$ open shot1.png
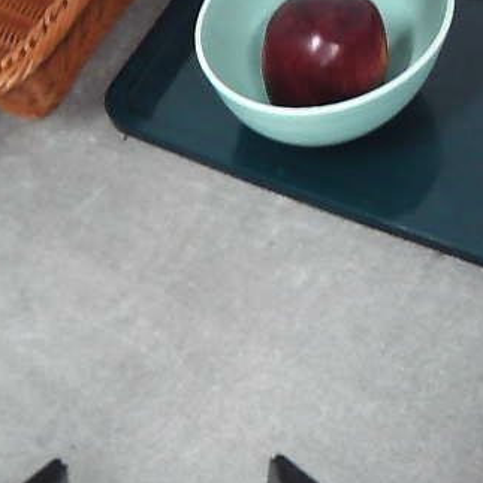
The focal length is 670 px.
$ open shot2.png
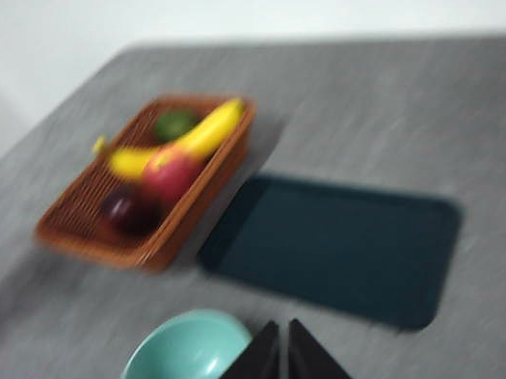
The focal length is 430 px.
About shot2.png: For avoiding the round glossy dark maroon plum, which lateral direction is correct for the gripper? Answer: right
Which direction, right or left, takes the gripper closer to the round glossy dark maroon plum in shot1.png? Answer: right
